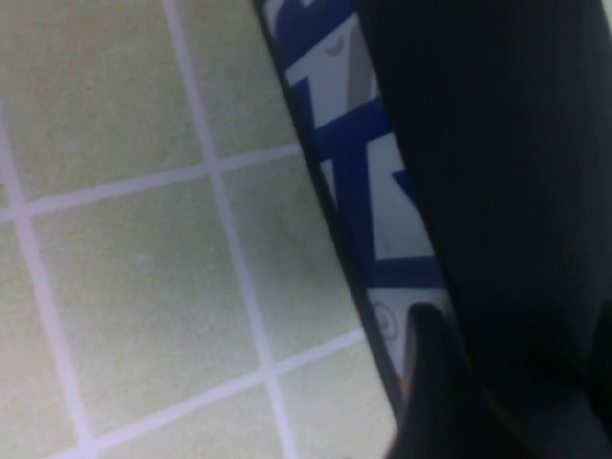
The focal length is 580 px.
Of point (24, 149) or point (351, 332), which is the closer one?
point (24, 149)

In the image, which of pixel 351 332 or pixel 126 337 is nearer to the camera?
pixel 126 337

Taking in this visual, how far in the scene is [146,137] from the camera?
128 millimetres

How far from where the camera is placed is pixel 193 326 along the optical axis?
0.129m

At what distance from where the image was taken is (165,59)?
0.132 metres

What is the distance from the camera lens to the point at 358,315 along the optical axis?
0.480 feet

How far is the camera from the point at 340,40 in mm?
118

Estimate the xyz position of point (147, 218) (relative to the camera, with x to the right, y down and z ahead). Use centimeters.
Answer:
(-3.5, -0.2, 12.6)

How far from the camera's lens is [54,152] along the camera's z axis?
0.393 feet

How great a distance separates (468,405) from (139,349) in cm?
7.5

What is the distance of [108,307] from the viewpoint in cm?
12.2

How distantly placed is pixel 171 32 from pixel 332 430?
100 millimetres

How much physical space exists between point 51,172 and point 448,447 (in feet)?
0.312

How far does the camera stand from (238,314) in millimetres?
133

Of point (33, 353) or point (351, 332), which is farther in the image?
point (351, 332)

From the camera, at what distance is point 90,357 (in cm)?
11.9

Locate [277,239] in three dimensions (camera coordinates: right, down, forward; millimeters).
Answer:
(-7, 2, 139)

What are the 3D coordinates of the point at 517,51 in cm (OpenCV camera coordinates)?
(4.3, -3.6, 12.0)

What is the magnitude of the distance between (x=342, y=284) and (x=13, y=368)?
7.4 centimetres

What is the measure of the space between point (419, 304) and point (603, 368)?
38mm

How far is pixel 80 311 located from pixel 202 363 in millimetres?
28
